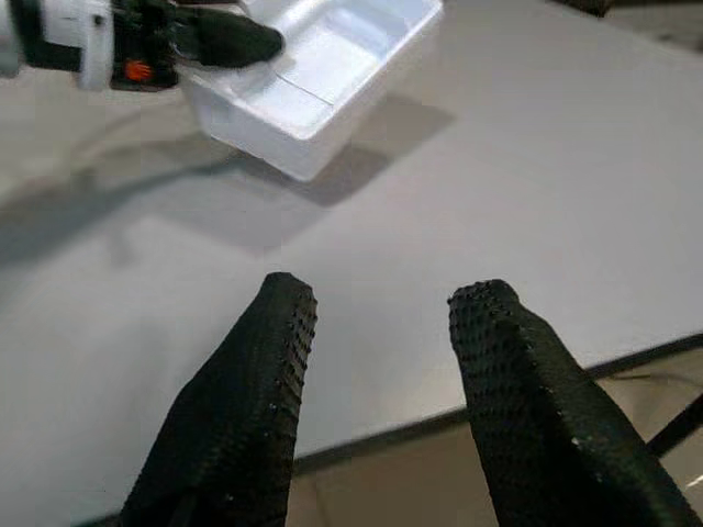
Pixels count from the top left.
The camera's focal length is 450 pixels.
Along the viewing direction, how far away is point <487, 325>? Roughly is fine. -> Roughly 8 cm.
Camera-wise, point <540, 450> or point <127, 291>, which is closer? -> Point <540, 450>.
What's the distance to point <192, 89> from the camera position? Roughly is fine. -> Roughly 26 cm.
Estimate the camera's range to point <498, 508>. Roughly is fine. -> Roughly 7 cm.
Checking: how far is point <116, 82> from my camera right now? Roughly is fine. -> Roughly 23 cm.
What's the depth of point <322, 160> in this frame? Roughly is fine. -> Roughly 28 cm.
